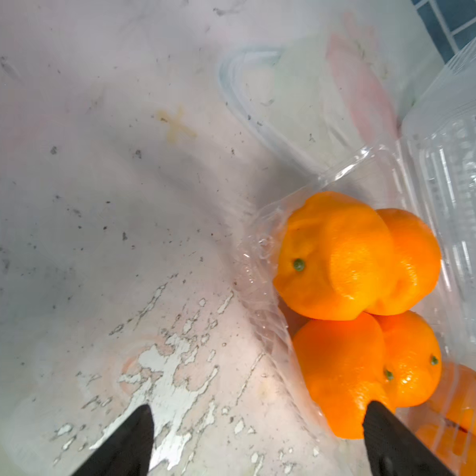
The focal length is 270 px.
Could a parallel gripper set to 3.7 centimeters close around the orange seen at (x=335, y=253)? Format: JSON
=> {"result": false}
